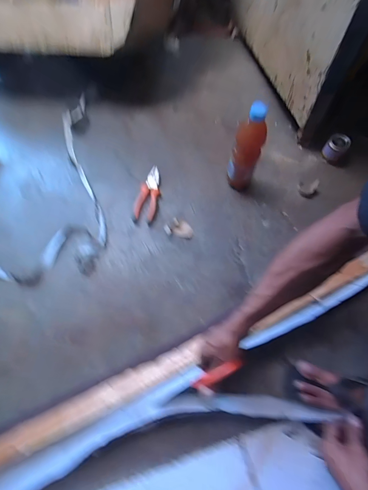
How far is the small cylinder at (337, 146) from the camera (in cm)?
75.7
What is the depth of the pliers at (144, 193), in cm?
72.7
